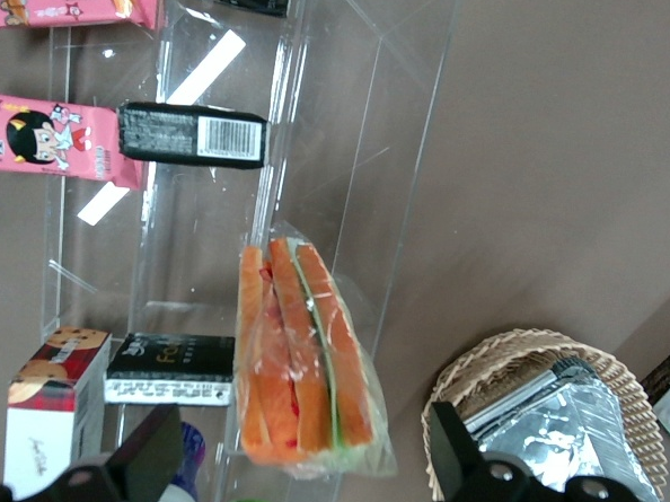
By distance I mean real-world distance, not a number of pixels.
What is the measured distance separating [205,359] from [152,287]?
0.460ft

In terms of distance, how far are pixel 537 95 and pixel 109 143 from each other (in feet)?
1.163

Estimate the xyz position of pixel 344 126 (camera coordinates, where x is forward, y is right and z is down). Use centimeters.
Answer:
(37.4, 0.8, -10.6)

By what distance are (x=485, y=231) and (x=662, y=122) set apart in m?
0.200

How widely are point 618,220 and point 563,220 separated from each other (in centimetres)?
6.2

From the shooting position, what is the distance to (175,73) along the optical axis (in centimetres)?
34.3

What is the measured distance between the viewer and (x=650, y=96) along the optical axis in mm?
406

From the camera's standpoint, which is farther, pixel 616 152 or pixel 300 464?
pixel 616 152

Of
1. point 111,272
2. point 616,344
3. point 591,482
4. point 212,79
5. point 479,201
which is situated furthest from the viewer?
point 616,344

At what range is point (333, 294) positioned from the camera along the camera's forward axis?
0.198 m

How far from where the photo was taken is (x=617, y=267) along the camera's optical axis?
1.479 ft

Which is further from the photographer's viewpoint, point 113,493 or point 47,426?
point 47,426

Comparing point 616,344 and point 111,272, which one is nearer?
point 111,272

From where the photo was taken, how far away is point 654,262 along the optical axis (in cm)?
45.5

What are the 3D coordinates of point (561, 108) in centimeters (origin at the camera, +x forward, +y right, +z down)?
(39.7, 20.7, -13.0)

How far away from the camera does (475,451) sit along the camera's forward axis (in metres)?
0.106

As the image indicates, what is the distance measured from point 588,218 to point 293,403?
388 mm

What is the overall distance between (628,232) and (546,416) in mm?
205

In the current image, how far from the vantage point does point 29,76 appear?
0.329 m

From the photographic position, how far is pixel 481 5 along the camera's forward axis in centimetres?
36.4

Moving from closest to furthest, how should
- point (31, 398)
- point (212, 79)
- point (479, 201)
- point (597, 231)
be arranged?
point (31, 398) → point (212, 79) → point (479, 201) → point (597, 231)

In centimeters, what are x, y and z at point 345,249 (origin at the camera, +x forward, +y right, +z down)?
(40.2, 1.0, -0.1)

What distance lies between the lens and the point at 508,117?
0.393 meters
